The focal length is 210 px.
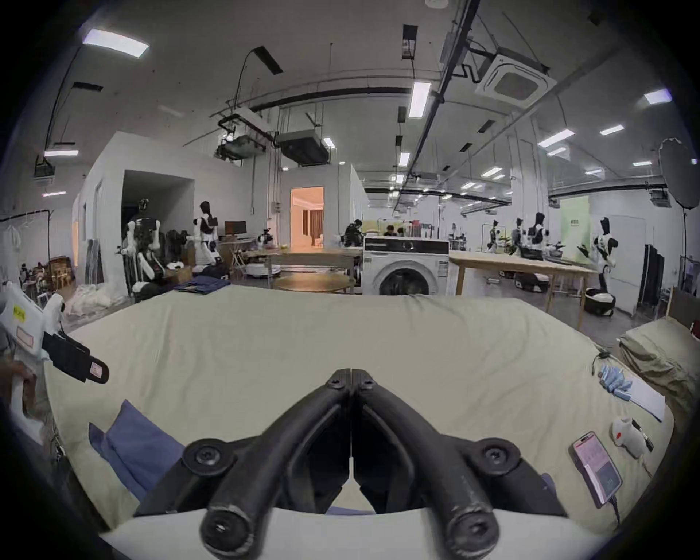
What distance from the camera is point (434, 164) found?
7634 mm

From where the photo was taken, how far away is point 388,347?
523mm

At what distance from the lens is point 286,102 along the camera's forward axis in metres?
3.057

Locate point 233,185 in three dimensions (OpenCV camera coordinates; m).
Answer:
(-3.401, -2.762, 5.057)

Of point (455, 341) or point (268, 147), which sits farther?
point (268, 147)

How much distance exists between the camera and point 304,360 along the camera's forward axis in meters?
0.463

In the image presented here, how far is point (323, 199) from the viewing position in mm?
6173

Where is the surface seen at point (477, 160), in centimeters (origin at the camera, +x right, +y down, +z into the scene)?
(511.4, -479.0, 642.0)

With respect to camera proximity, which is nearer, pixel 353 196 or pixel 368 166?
pixel 353 196

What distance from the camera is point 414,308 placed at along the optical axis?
800 mm

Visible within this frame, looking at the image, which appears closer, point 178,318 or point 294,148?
point 178,318

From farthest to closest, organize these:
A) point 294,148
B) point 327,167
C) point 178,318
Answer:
point 327,167, point 294,148, point 178,318

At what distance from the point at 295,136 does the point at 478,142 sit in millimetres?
7545

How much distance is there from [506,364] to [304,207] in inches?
294.18

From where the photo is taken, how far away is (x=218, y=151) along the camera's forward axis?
4.357 metres

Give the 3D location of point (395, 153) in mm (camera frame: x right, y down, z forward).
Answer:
(1913, -5308, 7546)

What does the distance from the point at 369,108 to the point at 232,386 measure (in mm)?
7711

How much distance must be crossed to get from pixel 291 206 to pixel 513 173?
734.4 centimetres

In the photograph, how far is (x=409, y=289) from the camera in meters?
1.419

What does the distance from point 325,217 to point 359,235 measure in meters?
3.811

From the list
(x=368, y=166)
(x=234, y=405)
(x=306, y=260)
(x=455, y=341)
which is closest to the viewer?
(x=234, y=405)

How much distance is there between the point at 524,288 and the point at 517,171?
13.911ft

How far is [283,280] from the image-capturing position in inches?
75.90
